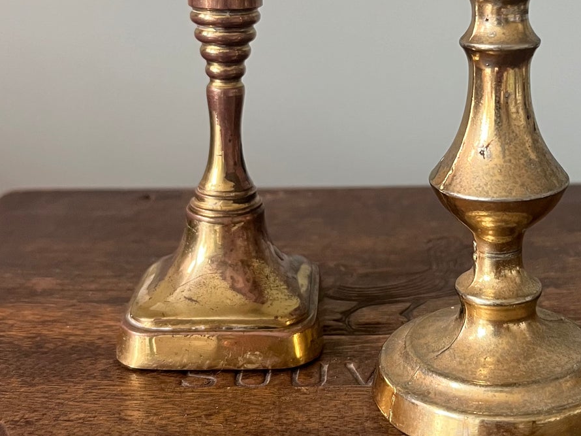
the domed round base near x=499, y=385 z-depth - 426 mm.
